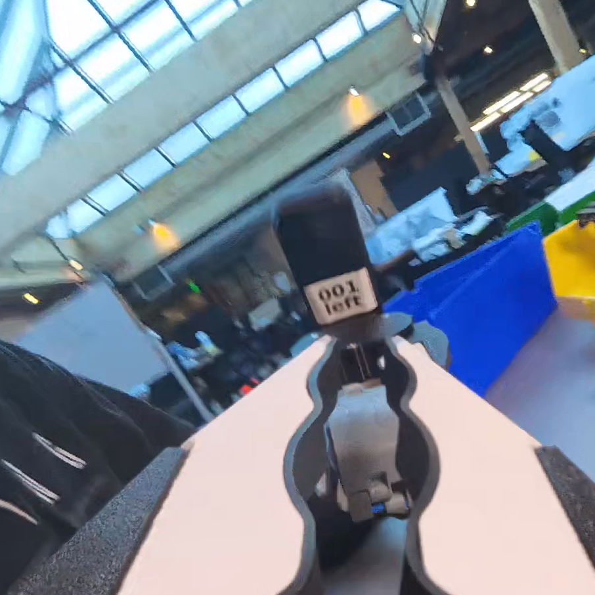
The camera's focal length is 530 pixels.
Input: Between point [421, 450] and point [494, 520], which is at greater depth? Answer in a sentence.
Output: Looking at point [421, 450] and point [494, 520], the one further back is point [421, 450].
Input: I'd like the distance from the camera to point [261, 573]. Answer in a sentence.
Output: The picture puts point [261, 573] at a depth of 6.7 cm.
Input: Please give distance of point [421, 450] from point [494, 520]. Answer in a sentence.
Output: distance from point [421, 450] to point [494, 520] is roughly 2.3 cm
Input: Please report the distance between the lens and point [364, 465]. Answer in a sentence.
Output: The estimated depth of point [364, 465] from the camera is 16.8 cm.
